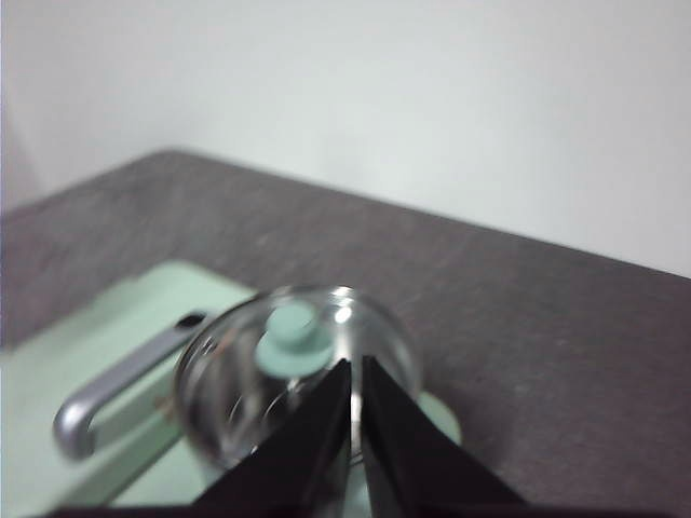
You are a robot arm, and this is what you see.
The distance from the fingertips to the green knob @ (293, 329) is 17.1 cm.
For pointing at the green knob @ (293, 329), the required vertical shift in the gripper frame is down.
